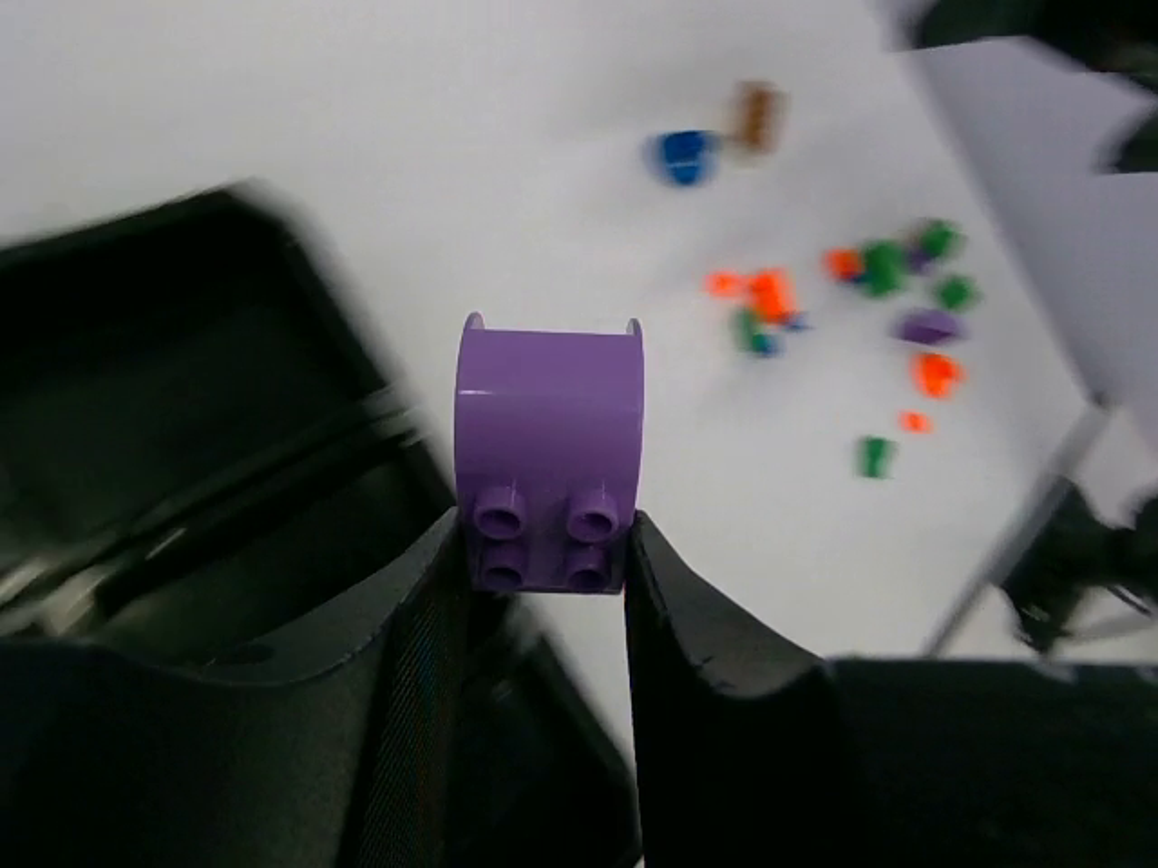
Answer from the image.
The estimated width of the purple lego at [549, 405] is 0.03 m.
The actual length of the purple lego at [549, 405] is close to 0.05 m.
